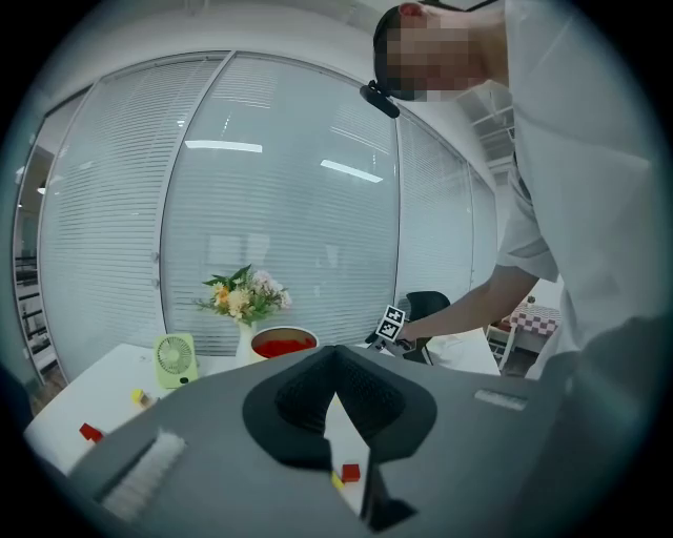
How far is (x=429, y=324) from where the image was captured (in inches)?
16.17

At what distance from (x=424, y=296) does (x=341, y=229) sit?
23.86 inches

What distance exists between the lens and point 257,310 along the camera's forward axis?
15.70 inches

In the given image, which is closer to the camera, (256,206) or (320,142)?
(256,206)

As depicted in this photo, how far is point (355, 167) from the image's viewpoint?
2.362 ft

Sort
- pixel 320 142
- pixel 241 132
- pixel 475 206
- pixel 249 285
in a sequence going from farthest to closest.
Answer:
pixel 475 206 → pixel 320 142 → pixel 241 132 → pixel 249 285

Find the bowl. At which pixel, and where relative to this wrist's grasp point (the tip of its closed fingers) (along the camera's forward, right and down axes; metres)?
[282,344], offset (0.335, -0.174, 0.180)

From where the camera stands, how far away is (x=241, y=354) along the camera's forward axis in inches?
16.60

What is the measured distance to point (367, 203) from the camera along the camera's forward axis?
29.97 inches

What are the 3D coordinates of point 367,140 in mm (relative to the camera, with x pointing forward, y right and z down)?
(738, 172, -716)

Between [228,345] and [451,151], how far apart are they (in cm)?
223.2

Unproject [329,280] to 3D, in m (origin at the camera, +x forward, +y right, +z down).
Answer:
(0.709, -0.032, 0.054)

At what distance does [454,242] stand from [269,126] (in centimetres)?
147.8

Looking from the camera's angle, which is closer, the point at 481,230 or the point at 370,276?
the point at 370,276

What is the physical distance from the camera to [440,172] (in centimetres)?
103.8

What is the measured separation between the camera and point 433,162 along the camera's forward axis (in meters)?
1.000

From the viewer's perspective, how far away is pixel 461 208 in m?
1.188

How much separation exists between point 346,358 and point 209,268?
635mm
